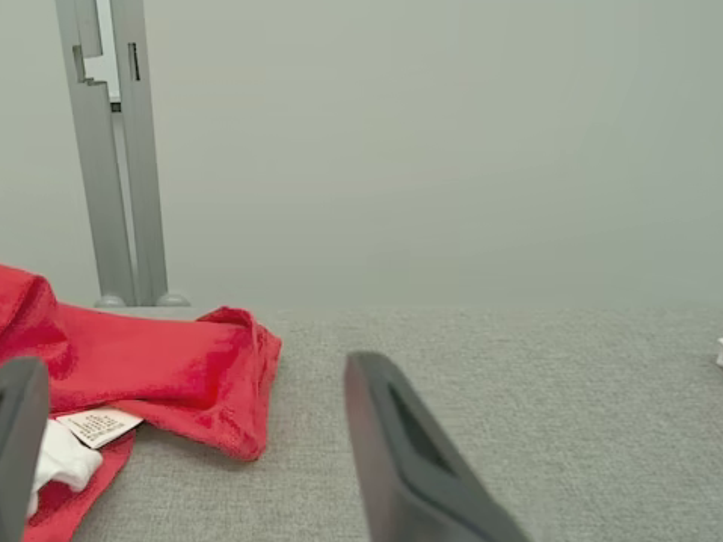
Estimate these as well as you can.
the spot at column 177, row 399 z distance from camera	34.0 cm
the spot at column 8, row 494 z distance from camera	8.0 cm
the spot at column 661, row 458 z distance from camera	35.0 cm
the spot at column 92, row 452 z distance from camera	28.9 cm
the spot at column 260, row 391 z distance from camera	34.1 cm
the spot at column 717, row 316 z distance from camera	49.3 cm
